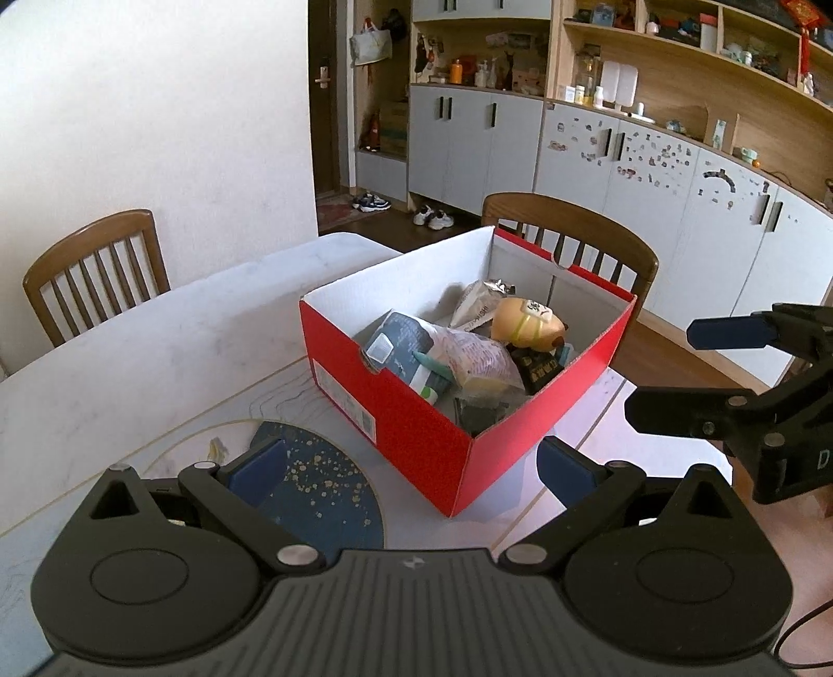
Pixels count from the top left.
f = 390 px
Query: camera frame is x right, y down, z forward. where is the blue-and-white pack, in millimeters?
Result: [-11, -4, 386]
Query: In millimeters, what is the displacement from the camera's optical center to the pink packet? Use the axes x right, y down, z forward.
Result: [60, 11, 355]
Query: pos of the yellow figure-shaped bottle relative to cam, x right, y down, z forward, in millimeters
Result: [111, -24, 367]
